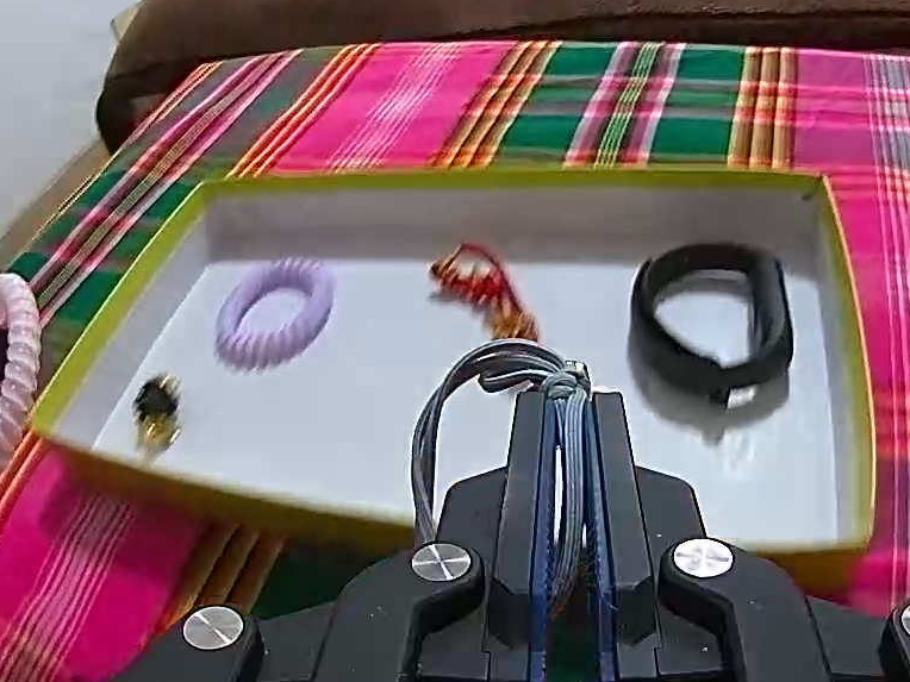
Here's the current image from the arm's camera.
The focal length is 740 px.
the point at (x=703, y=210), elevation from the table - 17 millimeters
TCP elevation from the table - 87 millimeters
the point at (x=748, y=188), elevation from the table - 25 millimeters
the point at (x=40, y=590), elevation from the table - 0 millimeters
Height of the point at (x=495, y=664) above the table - 123 millimeters
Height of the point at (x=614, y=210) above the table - 16 millimeters
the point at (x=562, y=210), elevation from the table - 15 millimeters
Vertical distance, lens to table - 198 millimeters
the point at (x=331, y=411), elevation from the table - 0 millimeters
